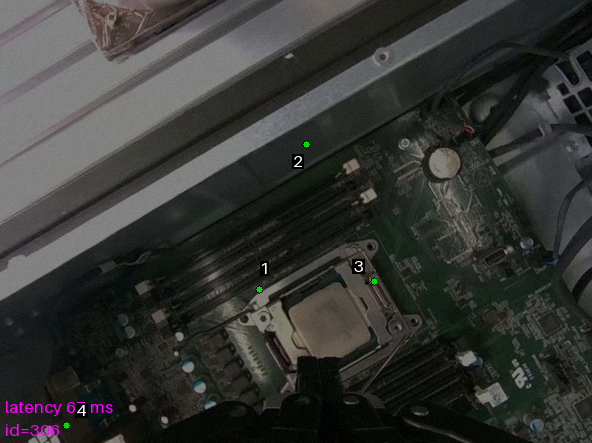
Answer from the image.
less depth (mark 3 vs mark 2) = mark 2
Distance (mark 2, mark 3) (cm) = 10.1
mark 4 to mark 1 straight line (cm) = 13.7
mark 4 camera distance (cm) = 22.7
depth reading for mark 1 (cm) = 25.4
